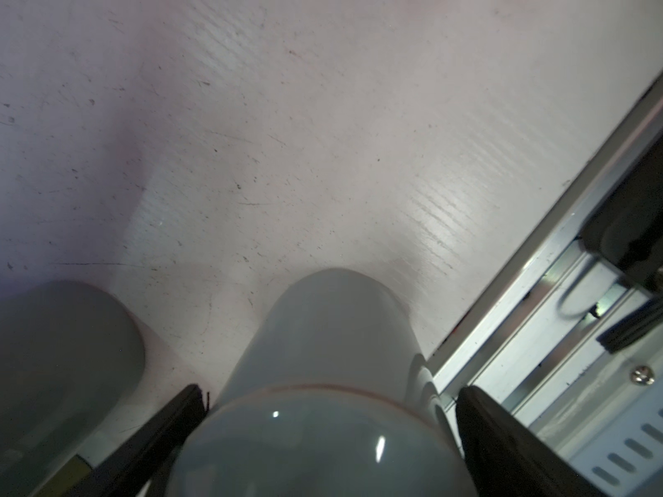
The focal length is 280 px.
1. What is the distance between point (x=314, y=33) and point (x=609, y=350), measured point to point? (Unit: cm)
Approximately 17.7 cm.
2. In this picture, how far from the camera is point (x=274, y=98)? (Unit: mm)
About 124 mm.
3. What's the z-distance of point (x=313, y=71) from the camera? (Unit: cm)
It's roughly 12.1 cm from the lens.
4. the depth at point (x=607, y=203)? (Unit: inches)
About 4.8 in from the camera.
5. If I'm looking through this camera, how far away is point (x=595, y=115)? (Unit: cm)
11.7 cm, roughly.
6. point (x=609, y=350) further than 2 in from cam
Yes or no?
yes
